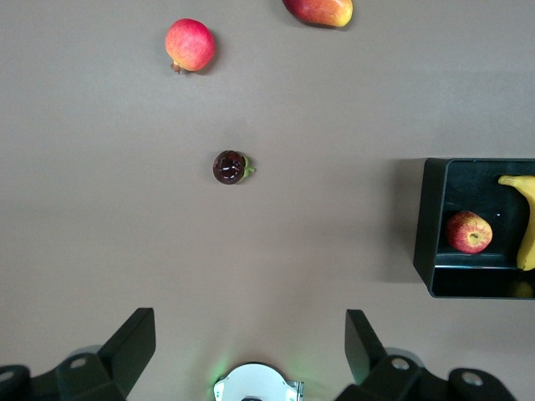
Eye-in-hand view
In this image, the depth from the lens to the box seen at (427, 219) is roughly 58 centimeters.
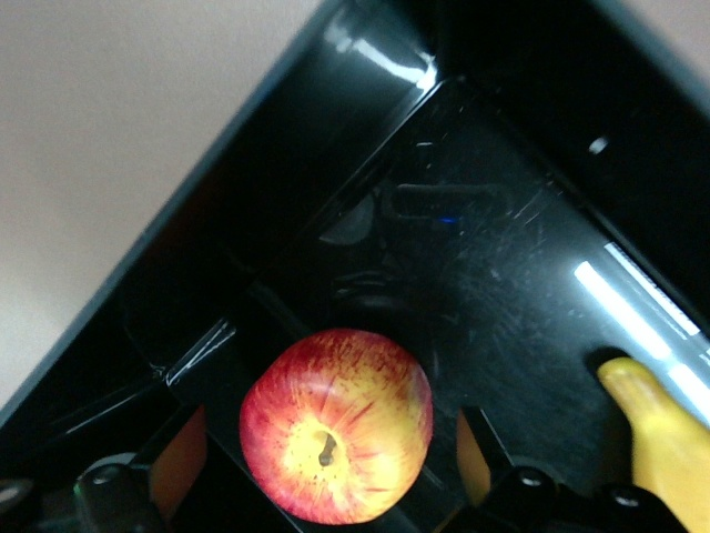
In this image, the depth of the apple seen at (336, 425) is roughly 14 centimeters.
